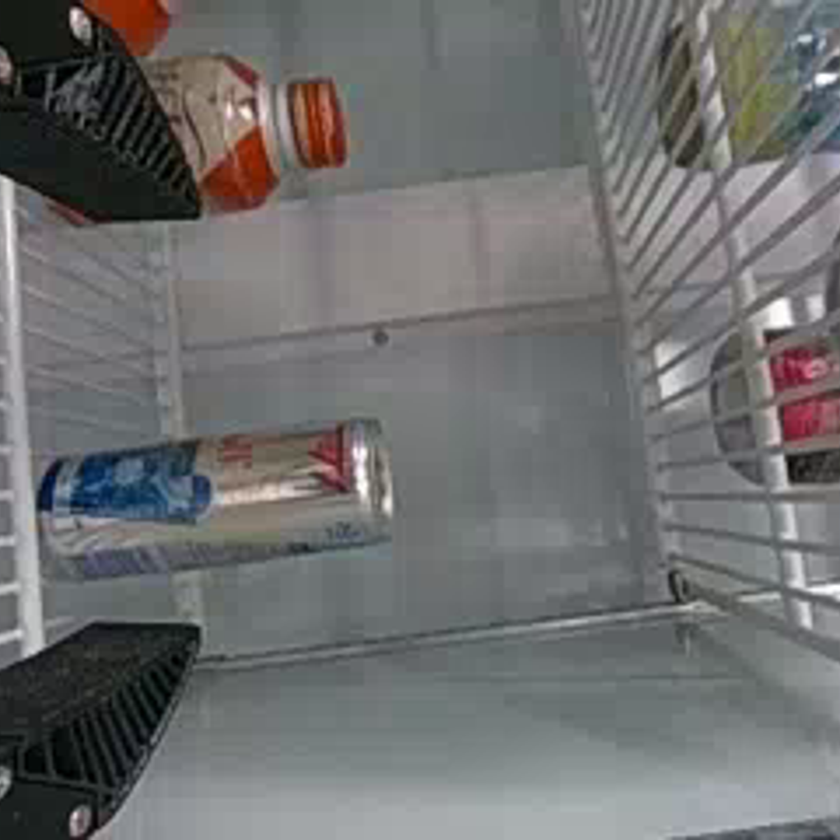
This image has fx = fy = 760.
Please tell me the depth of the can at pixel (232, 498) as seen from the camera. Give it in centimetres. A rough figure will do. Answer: 29 centimetres
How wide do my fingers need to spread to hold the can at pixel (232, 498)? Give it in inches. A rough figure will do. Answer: 2 inches
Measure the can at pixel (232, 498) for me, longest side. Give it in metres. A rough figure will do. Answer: 0.13 metres
